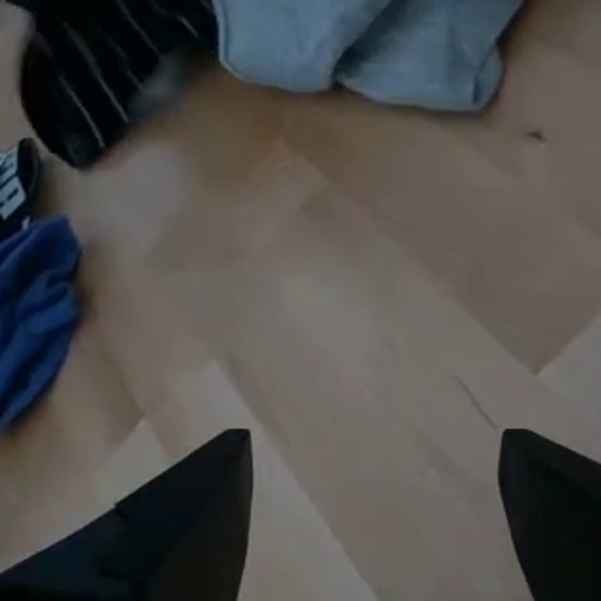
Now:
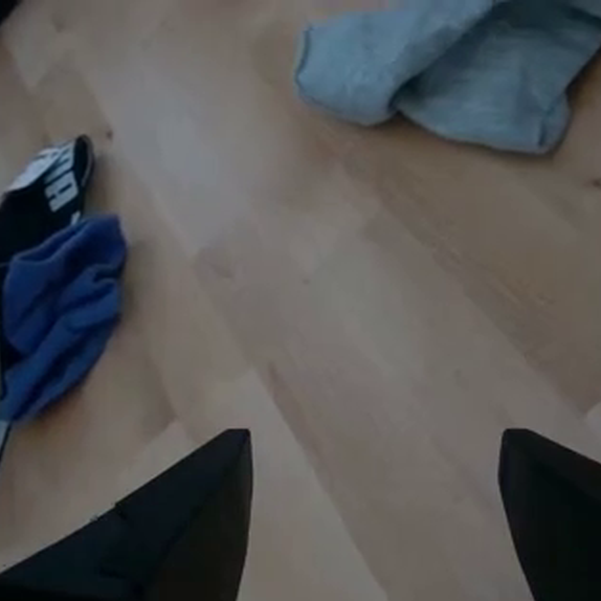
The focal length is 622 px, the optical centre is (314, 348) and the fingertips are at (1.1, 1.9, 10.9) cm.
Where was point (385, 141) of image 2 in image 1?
[325, 115]
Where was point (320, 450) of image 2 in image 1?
[285, 435]
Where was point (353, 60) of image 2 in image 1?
[284, 33]
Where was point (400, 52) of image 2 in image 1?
[332, 23]
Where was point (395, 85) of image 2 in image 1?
[332, 55]
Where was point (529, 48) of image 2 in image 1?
[455, 3]
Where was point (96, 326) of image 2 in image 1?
[56, 331]
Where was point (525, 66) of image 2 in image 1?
[453, 21]
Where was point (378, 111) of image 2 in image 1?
[317, 82]
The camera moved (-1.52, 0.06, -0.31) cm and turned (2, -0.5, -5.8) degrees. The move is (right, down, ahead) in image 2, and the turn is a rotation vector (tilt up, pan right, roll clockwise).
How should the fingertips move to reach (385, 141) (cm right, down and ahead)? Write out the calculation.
Match in image 1: (325, 115)
Lens distortion: small
With the camera's turn undone = (325, 115) rotated by (-2, 0.5, 5.8) degrees = (352, 142)
Shift in x = 352 - 385 = -33 px
Pixels from centre = 352 - 314 = 38 px
Depth = (focal length * move right - pixels from centre * move ahead) / shift = (622 * (-1.52) - 38 * (-0.31)) / (-33) = (-945.44 - (-11.78)) / (-33) = -933.66 / (-33) = 28.3 cm
Right of the camera = (x - centre x) * depth / focal length = (385 - 314) * 28.3 / 622 = 3.2 cm
Down from the camera = (y - centre y) * depth / focal length = (141 - 348) * 28.3 / 622 = -9.4 cm
Offset = (right, down, depth) - fingertips = (3.2, -9.4, 28.3) - (1.1, 1.9, 10.9) = (2.1, -11.3, 17.4) cm
Would the fingertips close on that exact spot? no
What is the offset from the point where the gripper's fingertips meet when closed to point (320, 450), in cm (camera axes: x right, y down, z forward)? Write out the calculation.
Match in image 1: (285, 435)
Lens distortion: small
With the camera's turn undone = (285, 435) rotated by (-2, 0.5, 5.8) degrees = (280, 454)
Shift in x = 280 - 320 = -40 px
Pixels from centre = 280 - 314 = -34 px
Depth = (focal length * move right - pixels from centre * move ahead) / shift = (622 * (-1.52) - (-34) * (-0.31)) / (-40) = (-945.44 - 10.54) / (-40) = -955.98 / (-40) = 23.9 cm
Right of the camera = (x - centre x) * depth / focal length = (320 - 314) * 23.9 / 622 = 0.2 cm
Down from the camera = (y - centre y) * depth / focal length = (450 - 348) * 23.9 / 622 = 3.9 cm
Offset = (right, down, depth) - fingertips = (0.2, 3.9, 23.9) - (1.1, 1.9, 10.9) = (-0.9, 2.0, 13.0) cm
Would the fingertips close on that exact spot? no
